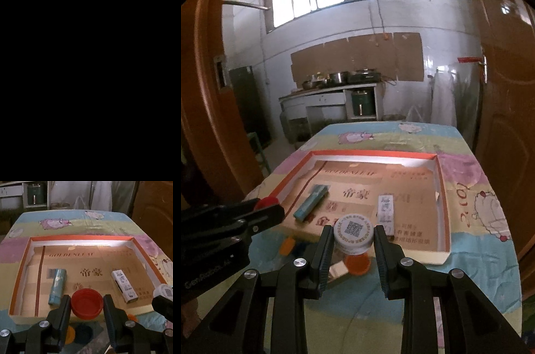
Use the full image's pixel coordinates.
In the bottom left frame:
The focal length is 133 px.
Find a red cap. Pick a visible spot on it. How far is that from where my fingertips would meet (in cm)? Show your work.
Where the fingertips would meet: at (87, 298), depth ≈ 13.1 cm
Red cap: at (87, 303), depth ≈ 11.7 cm
Forward = object depth - fingertip depth = 11.7 - 13.1 = -1.4 cm
Right of the fingertips ≈ 0.0 cm
Down from the fingertips ≈ 0.1 cm
Total distance = √(forward² + right² + down²) = √((-1.4)² + 0.0² + 0.1²) = 1.4 cm
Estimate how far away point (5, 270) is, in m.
0.266
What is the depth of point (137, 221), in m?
1.058
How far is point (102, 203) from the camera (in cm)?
136.6
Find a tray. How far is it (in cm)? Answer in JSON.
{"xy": [18, 284], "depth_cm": 21.8}
